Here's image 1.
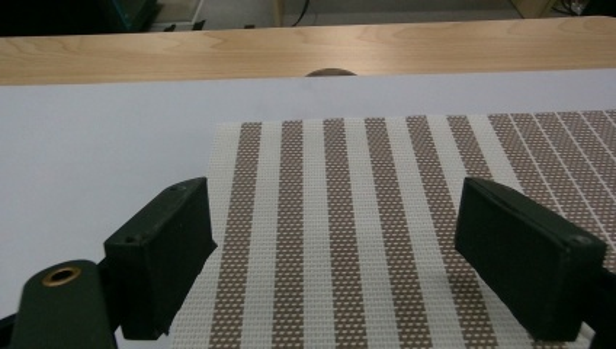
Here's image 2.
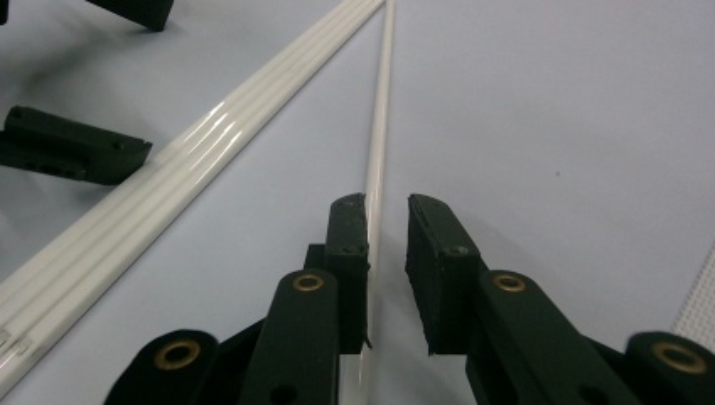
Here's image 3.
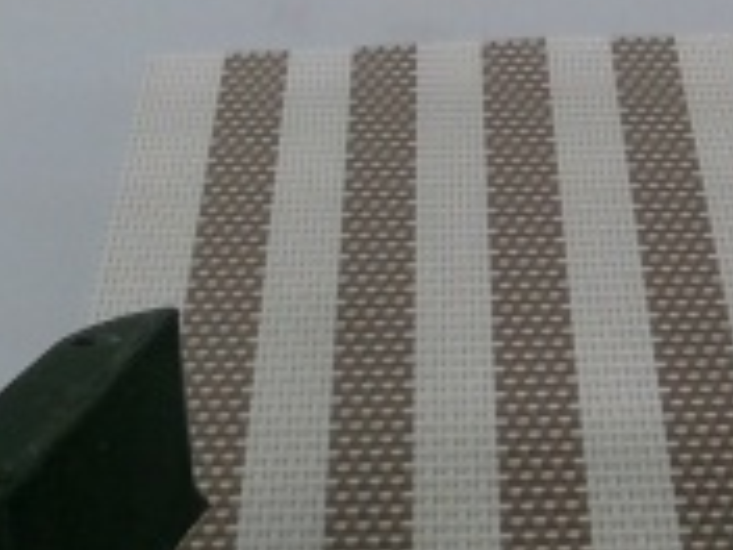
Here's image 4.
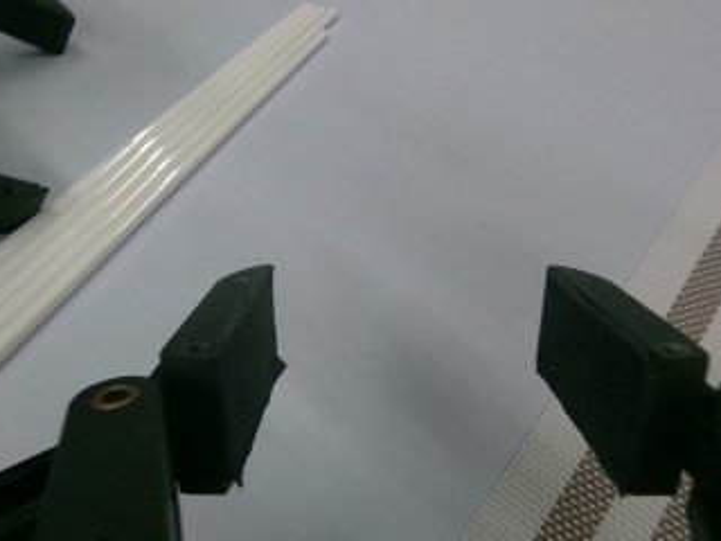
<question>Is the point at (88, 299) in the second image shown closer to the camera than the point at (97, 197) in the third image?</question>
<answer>Yep.</answer>
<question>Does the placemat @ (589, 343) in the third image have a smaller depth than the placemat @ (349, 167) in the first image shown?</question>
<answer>Yep.</answer>
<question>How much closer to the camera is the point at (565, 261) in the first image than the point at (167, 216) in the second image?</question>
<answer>3 inches.</answer>
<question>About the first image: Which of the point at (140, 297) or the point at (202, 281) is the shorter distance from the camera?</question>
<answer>The point at (140, 297).</answer>
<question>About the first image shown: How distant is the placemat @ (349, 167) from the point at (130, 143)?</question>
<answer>5 inches.</answer>
